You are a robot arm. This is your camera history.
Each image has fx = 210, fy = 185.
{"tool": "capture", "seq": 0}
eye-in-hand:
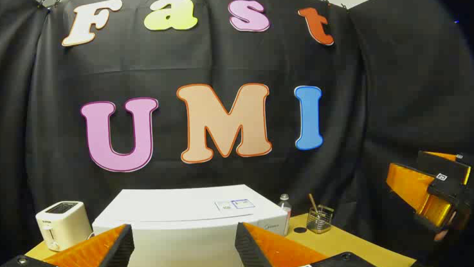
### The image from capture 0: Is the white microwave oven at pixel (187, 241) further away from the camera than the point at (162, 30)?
Nope

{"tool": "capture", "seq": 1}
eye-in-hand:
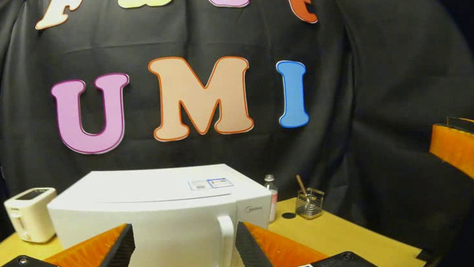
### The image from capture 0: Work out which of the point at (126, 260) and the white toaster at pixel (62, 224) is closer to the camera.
The point at (126, 260)

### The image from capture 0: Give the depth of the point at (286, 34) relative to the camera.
Approximately 84.2 centimetres

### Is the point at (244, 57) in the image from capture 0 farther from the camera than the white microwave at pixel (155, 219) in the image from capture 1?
Yep

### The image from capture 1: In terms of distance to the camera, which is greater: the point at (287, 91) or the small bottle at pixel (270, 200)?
The point at (287, 91)

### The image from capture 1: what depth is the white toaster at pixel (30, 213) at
Approximately 29.1 centimetres

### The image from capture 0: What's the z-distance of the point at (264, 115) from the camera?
Approximately 78.6 centimetres

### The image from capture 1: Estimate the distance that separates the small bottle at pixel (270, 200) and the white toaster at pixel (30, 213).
Approximately 59.9 centimetres

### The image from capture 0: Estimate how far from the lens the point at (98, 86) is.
Approximately 61.7 centimetres

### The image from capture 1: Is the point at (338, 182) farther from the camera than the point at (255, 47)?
Yep

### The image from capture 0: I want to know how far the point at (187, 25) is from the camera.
Approximately 72.6 centimetres

